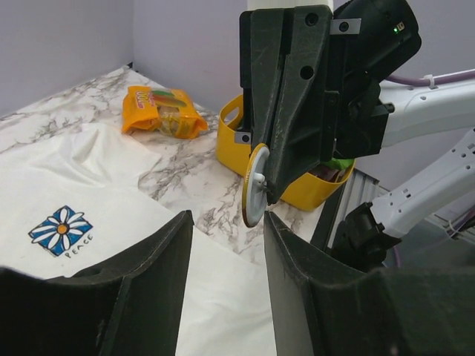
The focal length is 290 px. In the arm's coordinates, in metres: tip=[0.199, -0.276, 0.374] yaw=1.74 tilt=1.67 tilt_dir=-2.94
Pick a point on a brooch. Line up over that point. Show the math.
Brooch: at (255, 185)
Where the gripper would land: below the picture
Error right in the picture ≈ 0.011 m
Error up in the picture ≈ 0.009 m
Picture right, in the arm's axes = (cos(yaw), sin(yaw)) = (cos(1.74), sin(1.74)) = (-0.168, 0.986)
Picture up, in the arm's axes = (-sin(yaw), cos(yaw)) = (-0.986, -0.168)
Move = error right × picture right + error up × picture up = 0.011 × (-0.168, 0.986) + 0.009 × (-0.986, -0.168) = (-0.011, 0.009) m
Target = tip + move = (0.199, -0.276) + (-0.011, 0.009) = (0.188, -0.267) m
Distance to move = √((-0.011)² + 0.009²) = 0.014 m
Lined up before the move (within 0.02 m)? 0.014 < 0.02, so yes
